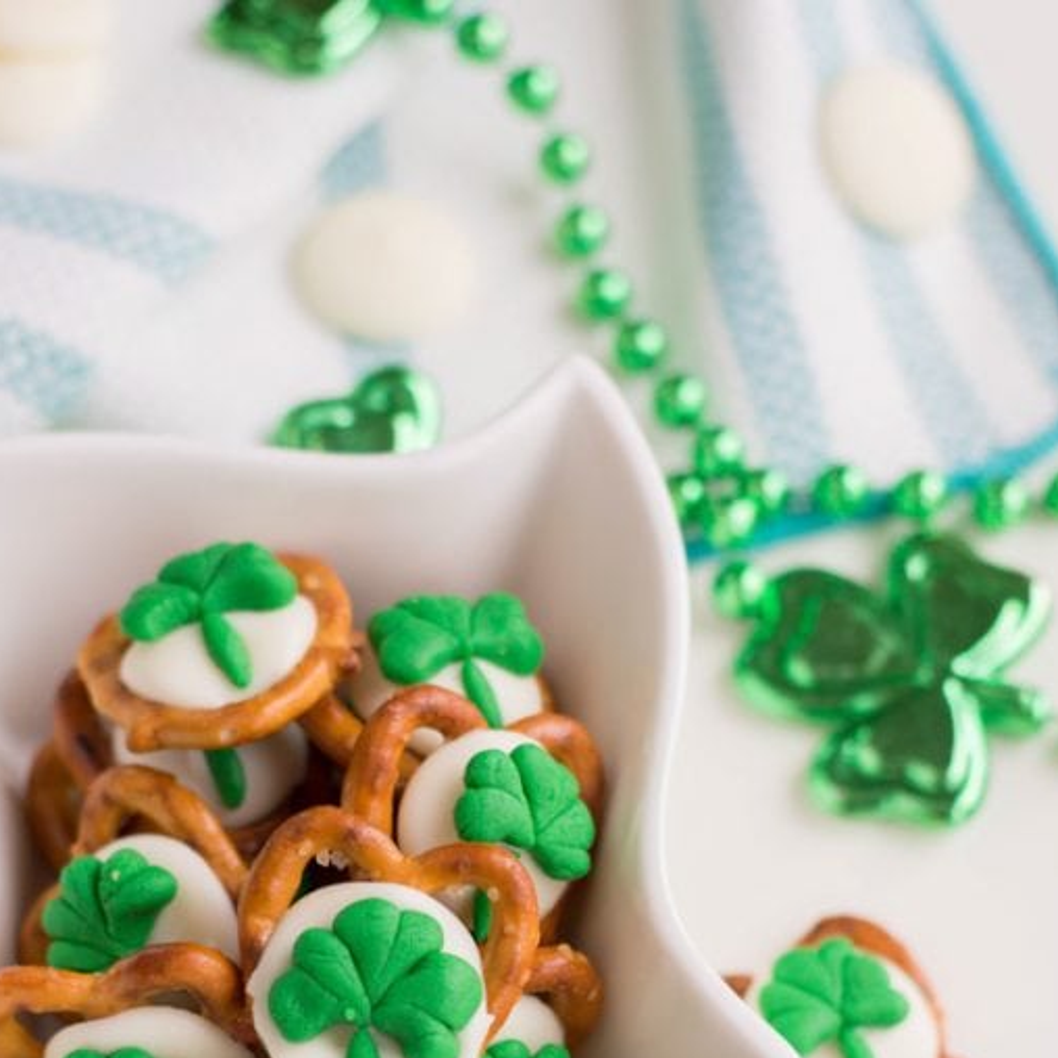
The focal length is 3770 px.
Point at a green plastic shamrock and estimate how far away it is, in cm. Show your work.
Position in the image: (898, 677)
Edge pixels: (757, 702), (1036, 636)
Size in the image = √((1036 − 757)² + (702 − 636)²) = 287 px
Physical size ≈ 3.7 cm
Distance from the camera = focal length × physical size / size in the image = 3770 × 3.7 / 287 = 48.6 cm
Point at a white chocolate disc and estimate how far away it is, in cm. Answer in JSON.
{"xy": [336, 1042], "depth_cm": 40.9}
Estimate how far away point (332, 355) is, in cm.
50.5
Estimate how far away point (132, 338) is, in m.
0.49
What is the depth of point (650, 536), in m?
0.44
